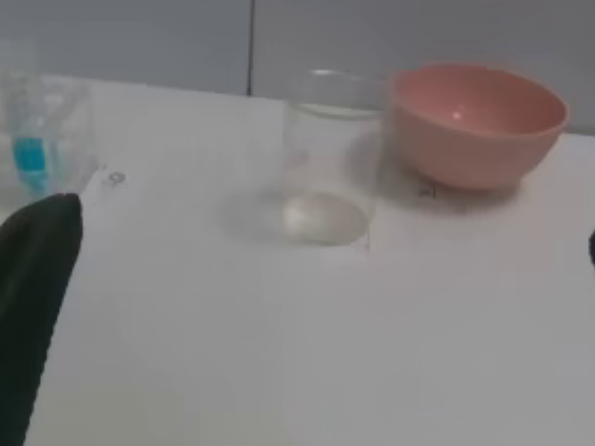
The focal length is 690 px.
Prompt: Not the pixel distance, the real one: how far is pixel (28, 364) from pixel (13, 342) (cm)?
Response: 0.6 cm

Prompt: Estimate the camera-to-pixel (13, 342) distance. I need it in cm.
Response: 9.0 cm

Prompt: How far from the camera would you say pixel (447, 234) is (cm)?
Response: 53.5 cm

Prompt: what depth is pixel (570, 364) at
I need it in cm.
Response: 43.2 cm

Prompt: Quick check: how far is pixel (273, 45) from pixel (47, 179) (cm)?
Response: 27.8 cm

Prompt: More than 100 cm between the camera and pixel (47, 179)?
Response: no

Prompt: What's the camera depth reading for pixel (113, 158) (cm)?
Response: 59.1 cm

